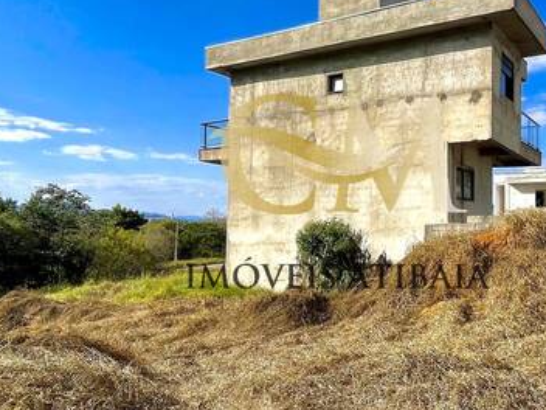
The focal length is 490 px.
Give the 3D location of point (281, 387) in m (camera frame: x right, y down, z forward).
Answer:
(0.08, 1.33, 3.68)

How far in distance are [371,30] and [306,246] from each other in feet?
14.8

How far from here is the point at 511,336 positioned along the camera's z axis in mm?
5063

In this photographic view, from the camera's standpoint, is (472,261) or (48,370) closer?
(48,370)

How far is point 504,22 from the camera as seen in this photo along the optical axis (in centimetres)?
857

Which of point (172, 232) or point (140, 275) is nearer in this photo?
point (140, 275)

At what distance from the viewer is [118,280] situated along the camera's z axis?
14.7m

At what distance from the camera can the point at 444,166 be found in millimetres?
8925

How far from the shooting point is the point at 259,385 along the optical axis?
3892mm

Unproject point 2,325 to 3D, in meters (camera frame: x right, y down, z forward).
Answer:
(-4.14, 1.85, 8.33)

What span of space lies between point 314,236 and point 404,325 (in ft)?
11.8

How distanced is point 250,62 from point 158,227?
1163 centimetres

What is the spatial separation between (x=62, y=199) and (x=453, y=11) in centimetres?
1944

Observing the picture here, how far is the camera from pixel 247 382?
4056mm

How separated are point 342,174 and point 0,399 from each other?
27.4ft

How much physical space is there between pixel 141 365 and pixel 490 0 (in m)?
7.92

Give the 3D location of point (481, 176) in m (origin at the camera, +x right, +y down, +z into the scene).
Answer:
(4.64, -0.65, 10.36)

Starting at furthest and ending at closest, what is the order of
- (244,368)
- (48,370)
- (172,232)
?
(172,232), (244,368), (48,370)

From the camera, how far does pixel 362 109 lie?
10.1 meters

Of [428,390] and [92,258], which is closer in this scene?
[428,390]

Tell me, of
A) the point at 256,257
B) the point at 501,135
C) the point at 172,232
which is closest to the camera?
the point at 501,135

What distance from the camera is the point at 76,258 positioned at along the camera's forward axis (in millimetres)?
15595

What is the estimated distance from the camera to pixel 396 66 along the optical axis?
31.7 feet
